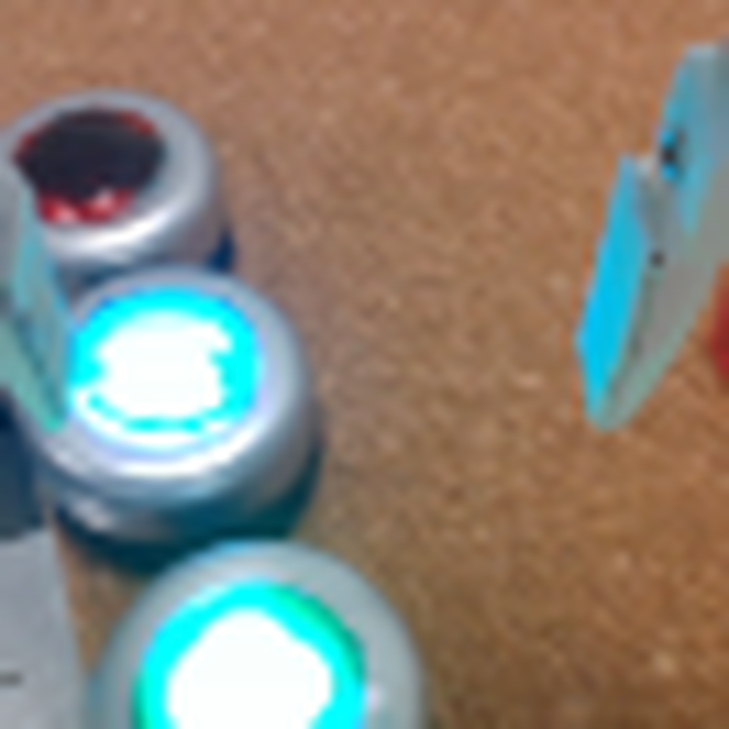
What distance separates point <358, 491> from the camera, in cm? around 29.4 centimetres
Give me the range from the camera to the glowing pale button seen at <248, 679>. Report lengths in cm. around 22.9 centimetres
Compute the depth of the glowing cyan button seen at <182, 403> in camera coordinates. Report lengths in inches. around 10.2 inches
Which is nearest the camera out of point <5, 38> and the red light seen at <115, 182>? the red light seen at <115, 182>
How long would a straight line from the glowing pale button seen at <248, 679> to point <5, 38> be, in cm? around 27.6 centimetres
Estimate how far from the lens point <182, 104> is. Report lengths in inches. around 15.2 inches
